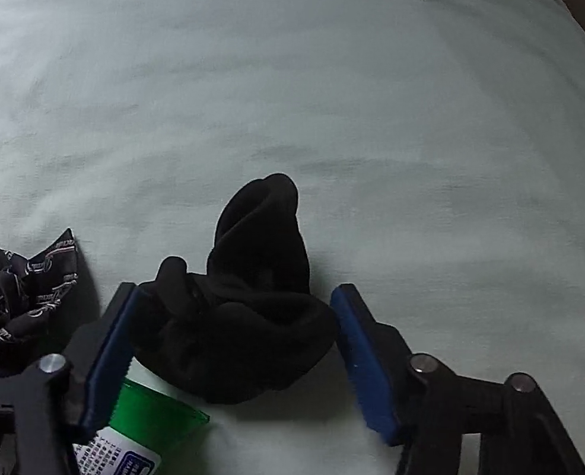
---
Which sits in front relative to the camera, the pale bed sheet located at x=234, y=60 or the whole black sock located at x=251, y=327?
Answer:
whole black sock
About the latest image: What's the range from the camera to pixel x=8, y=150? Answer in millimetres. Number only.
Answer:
154
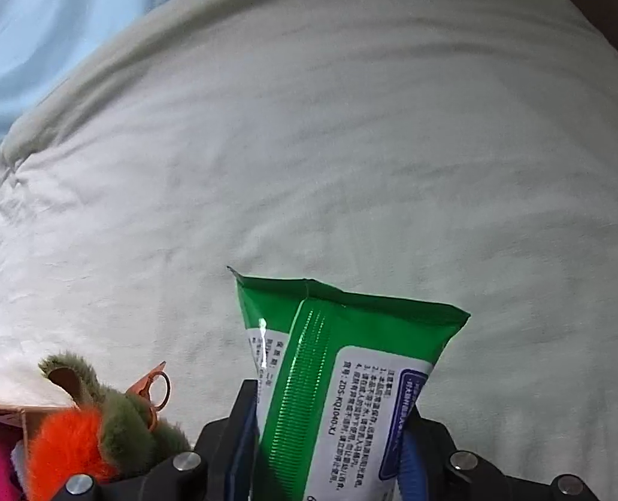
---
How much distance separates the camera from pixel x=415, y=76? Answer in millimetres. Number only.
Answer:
260
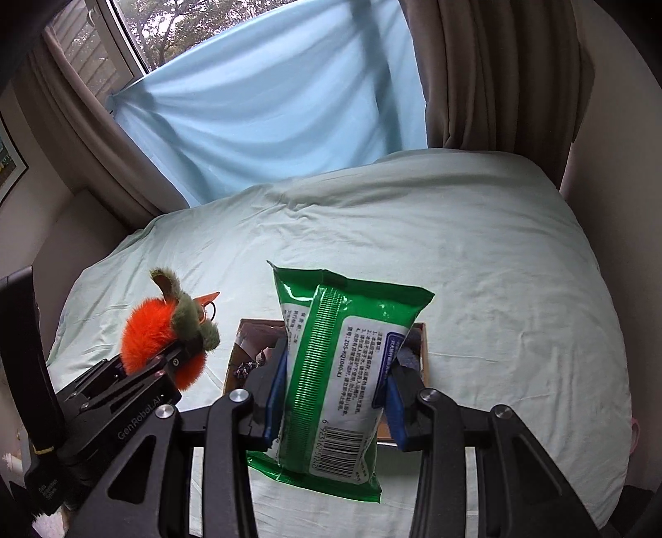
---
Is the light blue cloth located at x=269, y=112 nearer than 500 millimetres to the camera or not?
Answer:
No
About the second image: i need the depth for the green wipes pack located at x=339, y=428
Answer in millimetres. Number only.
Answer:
89
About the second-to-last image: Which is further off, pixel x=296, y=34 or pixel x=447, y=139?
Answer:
pixel x=296, y=34
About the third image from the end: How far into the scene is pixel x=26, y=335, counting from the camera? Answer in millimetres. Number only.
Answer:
102
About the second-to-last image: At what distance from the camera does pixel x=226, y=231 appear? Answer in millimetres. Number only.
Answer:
268
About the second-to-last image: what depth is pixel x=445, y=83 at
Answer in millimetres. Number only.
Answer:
250
